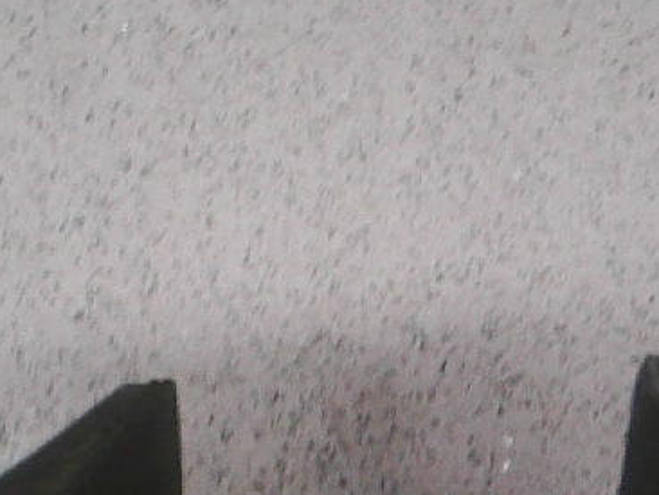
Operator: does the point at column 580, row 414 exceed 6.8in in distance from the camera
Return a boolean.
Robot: true
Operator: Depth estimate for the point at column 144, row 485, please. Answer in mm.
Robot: 106mm
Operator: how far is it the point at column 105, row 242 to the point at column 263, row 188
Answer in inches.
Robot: 1.9in
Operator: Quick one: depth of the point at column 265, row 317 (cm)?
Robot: 25.4cm
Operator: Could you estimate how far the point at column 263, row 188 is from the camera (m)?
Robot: 0.270m
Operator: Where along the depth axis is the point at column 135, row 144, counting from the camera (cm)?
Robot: 27.6cm
